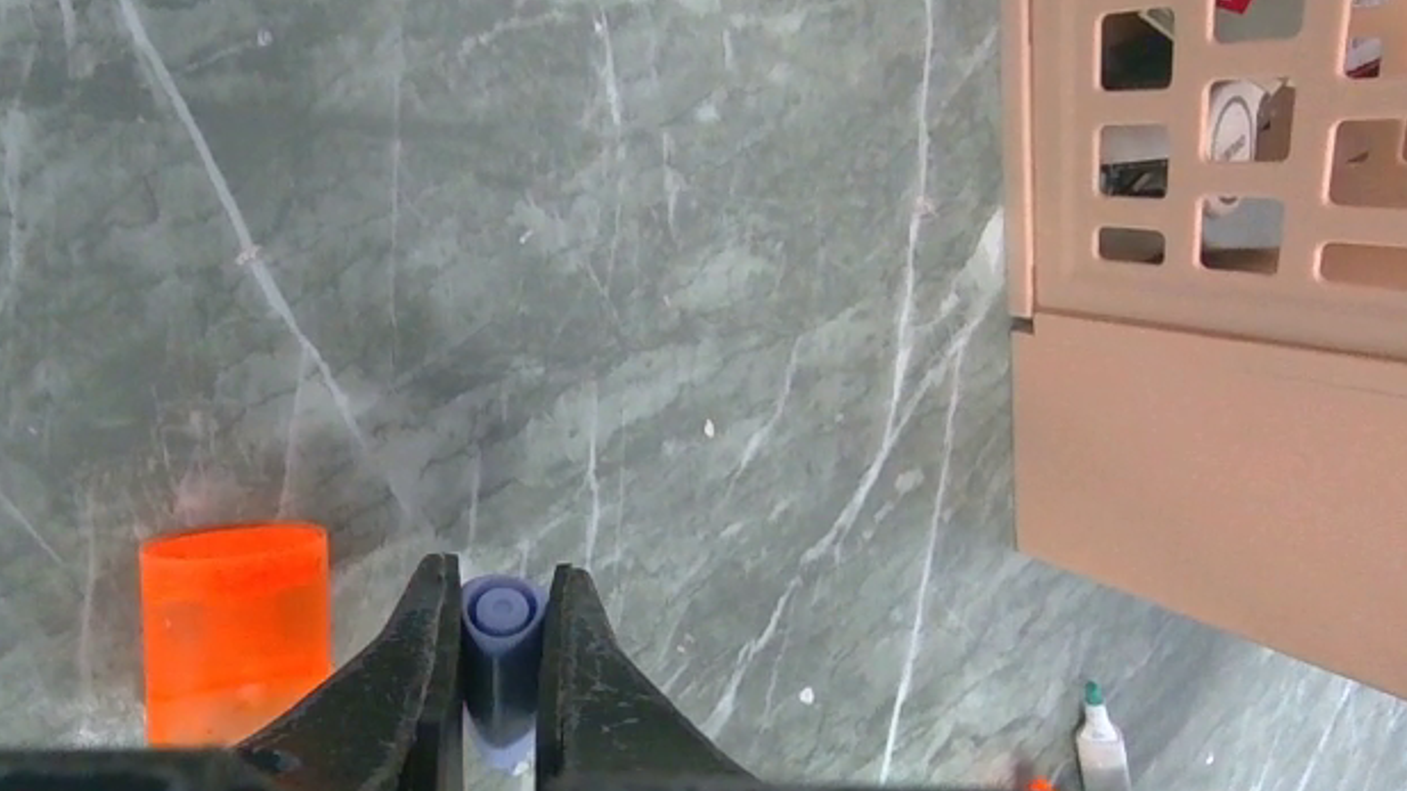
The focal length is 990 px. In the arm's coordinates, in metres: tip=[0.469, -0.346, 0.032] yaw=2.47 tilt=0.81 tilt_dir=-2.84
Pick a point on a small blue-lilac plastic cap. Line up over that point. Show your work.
Small blue-lilac plastic cap: pixel (505, 641)
Where the gripper would land: (458, 541)
Gap right in the image ≈ -0.015 m, after correcting for the viewing angle (in raw pixels, the point is right of the landing spot)
Gap up in the image ≈ 0.003 m
Image right, in the arm's axes = (cos(yaw), sin(yaw)) = (cos(2.47), sin(2.47)) = (-0.783, 0.622)
Image up, in the arm's axes = (-sin(yaw), cos(yaw)) = (-0.622, -0.783)
Move = gap right × image right + gap up × image up = -0.015 × (-0.783, 0.622) + 0.003 × (-0.622, -0.783) = (0.010, -0.012) m
New position = tip + move = (0.469, -0.346) + (0.010, -0.012) = (0.479, -0.358) m
Distance to move = √(0.010² + (-0.012)²) = 0.016 m
Lined up before the move (within 0.02 m)? 0.016 < 0.02, so yes
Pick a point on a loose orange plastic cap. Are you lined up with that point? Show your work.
Loose orange plastic cap: pixel (238, 628)
Where the gripper would land: (458, 541)
Gap right in the image ≈ -0.040 m
Gap up in the image ≈ -0.003 m
Image right, in the arm's axes = (cos(yaw), sin(yaw)) = (cos(2.47), sin(2.47)) = (-0.783, 0.622)
Image up, in the arm's axes = (-sin(yaw), cos(yaw)) = (-0.622, -0.783)
Move = gap right × image right + gap up × image up = -0.040 × (-0.783, 0.622) + (-0.003) × (-0.622, -0.783) = (0.033, -0.023) m
New position = tip + move = (0.469, -0.346) + (0.033, -0.023) = (0.502, -0.369) m
Distance to move = √(0.033² + (-0.023)²) = 0.040 m
Lined up (within 0.02 m)? 0.040 ≥ 0.02, so no
